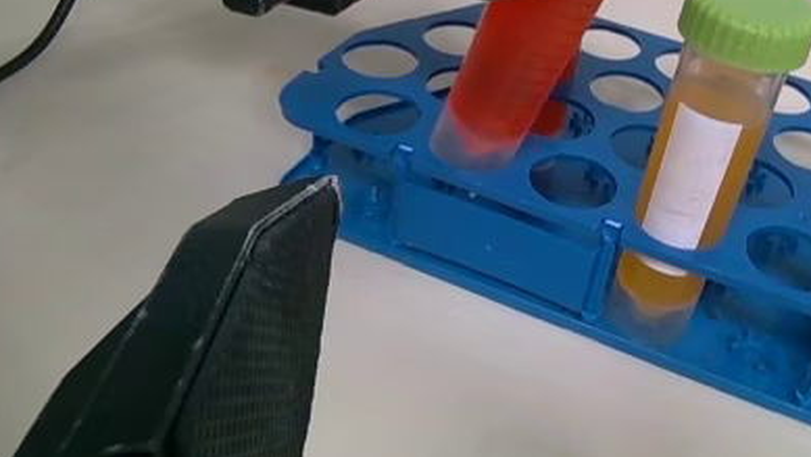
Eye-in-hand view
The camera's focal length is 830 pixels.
[request] How far away does the white label seen at (703, 142) sit from the point where this was shot? Answer in a sentence.
[reply] I'd say 212 mm.
[request] How wide does the white label seen at (703, 142) measure? Tell me briefly.
[reply] 16 mm or so.
